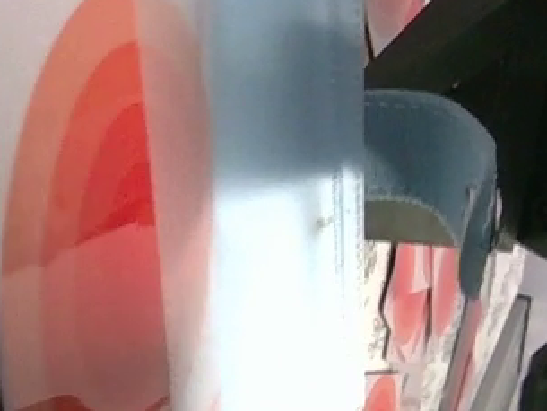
1. I need to know which is nearer the camera, point (x=26, y=191) or the strap at (x=420, y=183).
point (x=26, y=191)
2. Tell me the distance between the camera and point (x=535, y=11). Use m.
It's roughly 0.17 m from the lens.
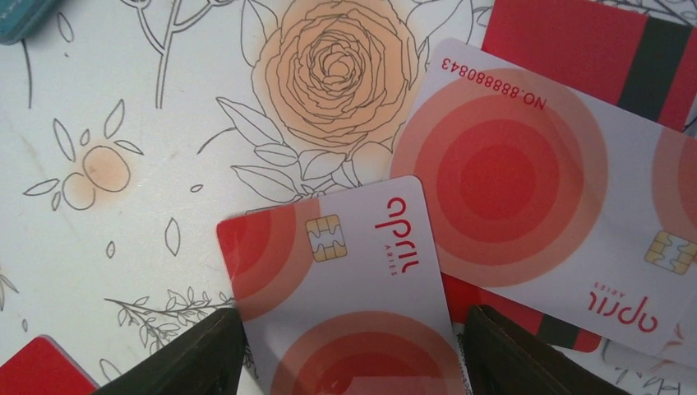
3. Tell me the distance between the camera and the pale chip card at (x=353, y=271). Use m.
It's roughly 0.09 m from the lens.
